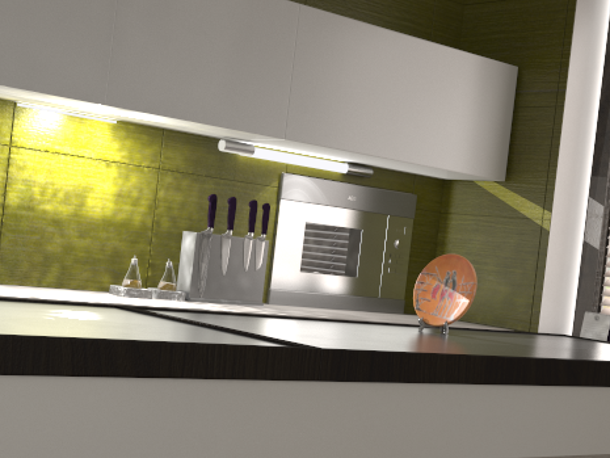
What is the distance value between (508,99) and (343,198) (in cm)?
72

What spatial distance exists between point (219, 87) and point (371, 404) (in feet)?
5.76

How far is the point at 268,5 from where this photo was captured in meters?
3.63

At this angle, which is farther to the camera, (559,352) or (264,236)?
(264,236)

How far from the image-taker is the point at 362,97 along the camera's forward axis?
390 centimetres

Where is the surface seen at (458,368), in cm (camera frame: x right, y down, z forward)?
(28, 25, 210)

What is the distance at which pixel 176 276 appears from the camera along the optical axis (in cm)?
387

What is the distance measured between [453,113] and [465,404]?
2185 mm

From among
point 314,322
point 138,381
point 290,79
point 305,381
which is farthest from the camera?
point 290,79

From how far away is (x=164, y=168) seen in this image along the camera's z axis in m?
3.82

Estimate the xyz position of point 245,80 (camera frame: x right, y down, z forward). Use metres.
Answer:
(-0.18, -0.45, 3.59)

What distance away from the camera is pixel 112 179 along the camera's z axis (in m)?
3.70

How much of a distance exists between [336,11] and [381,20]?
0.22 m

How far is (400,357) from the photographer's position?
201 centimetres

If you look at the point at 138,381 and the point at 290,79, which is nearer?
the point at 138,381

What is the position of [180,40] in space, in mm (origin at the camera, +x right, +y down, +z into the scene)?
(-365, -552, 3437)

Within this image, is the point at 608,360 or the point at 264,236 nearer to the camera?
the point at 608,360

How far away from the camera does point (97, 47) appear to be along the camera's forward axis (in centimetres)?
327

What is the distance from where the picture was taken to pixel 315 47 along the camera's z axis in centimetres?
376

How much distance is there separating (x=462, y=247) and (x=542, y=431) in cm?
228

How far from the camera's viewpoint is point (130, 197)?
12.3ft

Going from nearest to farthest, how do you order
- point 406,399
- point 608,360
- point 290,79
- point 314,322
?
point 406,399
point 608,360
point 314,322
point 290,79

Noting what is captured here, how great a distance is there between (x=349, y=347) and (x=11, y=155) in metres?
1.77
